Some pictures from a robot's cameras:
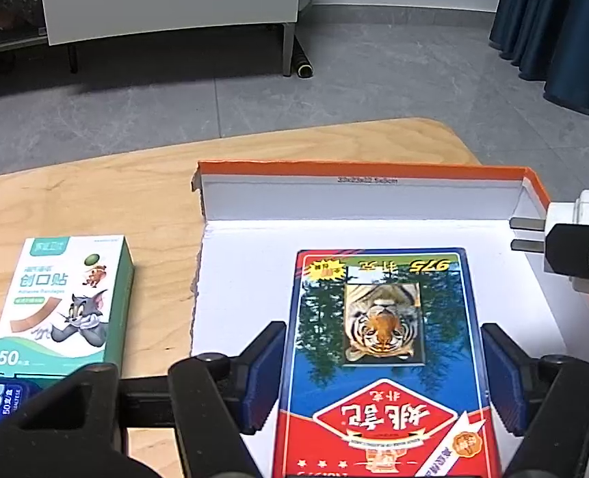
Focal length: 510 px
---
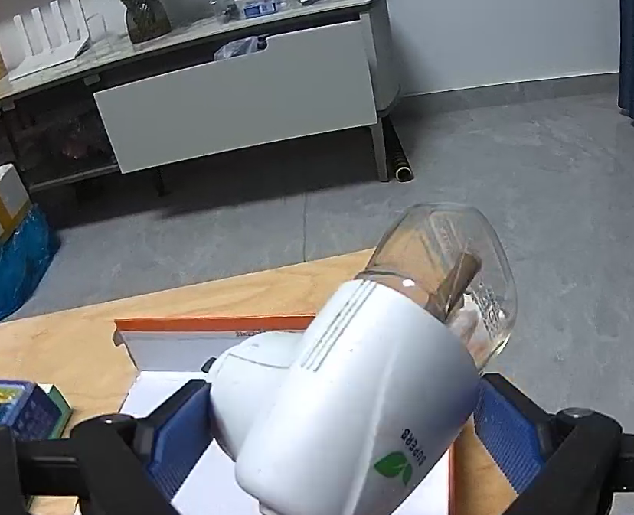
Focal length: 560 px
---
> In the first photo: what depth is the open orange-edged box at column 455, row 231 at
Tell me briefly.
The depth is 343 millimetres.
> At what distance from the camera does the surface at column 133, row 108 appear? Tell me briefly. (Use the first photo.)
The depth is 1176 millimetres.
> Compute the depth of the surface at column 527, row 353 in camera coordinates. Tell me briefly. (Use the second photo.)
About 850 millimetres from the camera.
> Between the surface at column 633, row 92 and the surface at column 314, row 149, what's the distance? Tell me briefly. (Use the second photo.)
Approximately 914 millimetres.
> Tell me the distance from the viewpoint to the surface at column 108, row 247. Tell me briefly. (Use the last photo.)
1374 millimetres from the camera.
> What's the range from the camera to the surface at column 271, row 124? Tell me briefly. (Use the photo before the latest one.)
Looks like 1145 millimetres.
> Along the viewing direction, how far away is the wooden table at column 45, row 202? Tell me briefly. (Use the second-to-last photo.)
The wooden table at column 45, row 202 sits about 366 millimetres away.
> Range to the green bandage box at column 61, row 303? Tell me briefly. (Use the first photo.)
261 millimetres, roughly.
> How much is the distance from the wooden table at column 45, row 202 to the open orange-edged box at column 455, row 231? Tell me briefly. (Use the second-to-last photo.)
About 310 millimetres.
